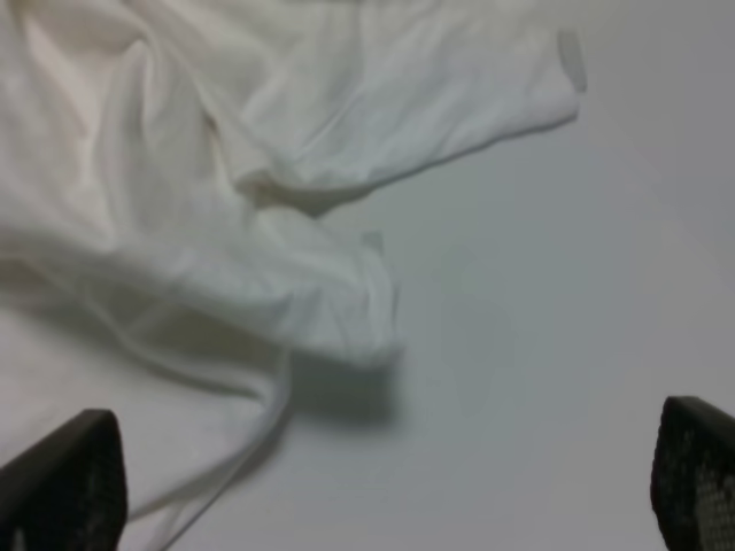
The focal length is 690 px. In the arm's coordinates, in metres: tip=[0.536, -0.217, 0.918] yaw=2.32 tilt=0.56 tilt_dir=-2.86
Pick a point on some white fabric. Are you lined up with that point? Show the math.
White fabric: pixel (156, 115)
Spot straight below the gripper: (268, 401)
Offset right in the image ≈ -0.043 m
Offset up in the image ≈ 0.102 m
Image right, in the arm's axes = (cos(yaw), sin(yaw)) = (cos(2.32), sin(2.32)) = (-0.681, 0.732)
Image up, in the arm's axes = (-sin(yaw), cos(yaw)) = (-0.732, -0.681)
Move = offset right × image right + offset up × image up = -0.043 × (-0.681, 0.732) + 0.102 × (-0.732, -0.681) = (-0.045, -0.101) m
Goal = tip + move = (0.536, -0.217) + (-0.045, -0.101) = (0.491, -0.318) m
Length of the move = √((-0.045)² + (-0.101)²) = 0.111 m
Lined up (within 0.02 m)? 0.111 ≥ 0.02, so no
